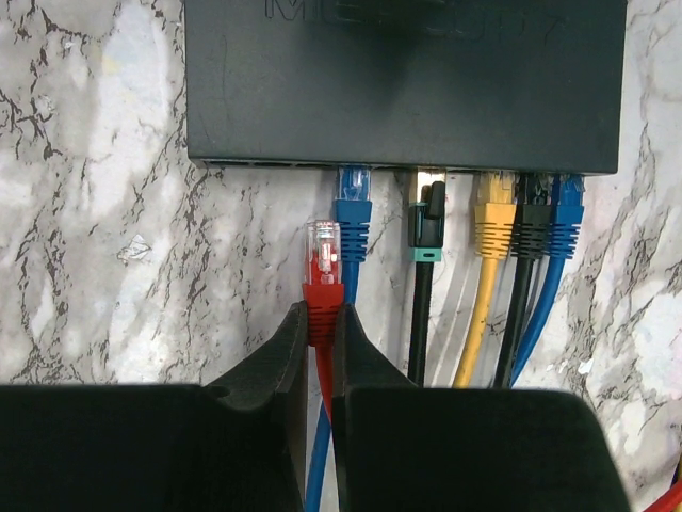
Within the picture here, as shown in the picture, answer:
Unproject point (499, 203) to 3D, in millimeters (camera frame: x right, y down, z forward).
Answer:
(59, -22, 160)

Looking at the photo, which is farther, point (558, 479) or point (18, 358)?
point (18, 358)

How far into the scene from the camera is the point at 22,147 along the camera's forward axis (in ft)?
0.461

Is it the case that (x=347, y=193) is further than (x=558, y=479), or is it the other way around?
(x=347, y=193)

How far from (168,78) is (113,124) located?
0.025 m

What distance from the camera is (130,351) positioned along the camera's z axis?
153 millimetres

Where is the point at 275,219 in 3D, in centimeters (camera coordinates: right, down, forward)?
(-2.6, -1.6, 16.0)

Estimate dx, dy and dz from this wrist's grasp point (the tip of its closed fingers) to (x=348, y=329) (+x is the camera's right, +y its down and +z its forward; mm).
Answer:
(8, 0, -33)

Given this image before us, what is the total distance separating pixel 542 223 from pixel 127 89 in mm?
163

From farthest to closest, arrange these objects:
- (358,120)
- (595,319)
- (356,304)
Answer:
(595,319) > (356,304) > (358,120)

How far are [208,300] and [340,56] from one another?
98mm

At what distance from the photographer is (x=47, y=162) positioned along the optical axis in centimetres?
14.2

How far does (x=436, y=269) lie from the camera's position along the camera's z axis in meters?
0.175

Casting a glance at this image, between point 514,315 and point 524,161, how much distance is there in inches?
2.39

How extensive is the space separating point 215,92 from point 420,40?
0.070 m

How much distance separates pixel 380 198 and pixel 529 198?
0.058m

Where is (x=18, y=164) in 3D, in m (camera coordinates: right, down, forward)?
(-0.111, -0.033, 0.141)

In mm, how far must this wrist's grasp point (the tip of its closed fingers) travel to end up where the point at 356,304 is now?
23

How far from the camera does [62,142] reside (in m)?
0.143

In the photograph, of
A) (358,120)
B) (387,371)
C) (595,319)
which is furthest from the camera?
(595,319)

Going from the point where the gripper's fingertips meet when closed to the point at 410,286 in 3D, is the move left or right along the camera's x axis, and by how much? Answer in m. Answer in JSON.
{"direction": "right", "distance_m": 0.034}

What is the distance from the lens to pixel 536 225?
0.165 meters

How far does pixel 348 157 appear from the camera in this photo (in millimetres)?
138

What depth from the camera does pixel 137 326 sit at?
0.153 m

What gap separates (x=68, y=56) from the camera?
0.463 ft

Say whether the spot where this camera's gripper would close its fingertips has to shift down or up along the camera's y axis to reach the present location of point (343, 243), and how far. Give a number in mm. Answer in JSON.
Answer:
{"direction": "up", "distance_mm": 25}

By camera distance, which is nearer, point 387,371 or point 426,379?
point 387,371
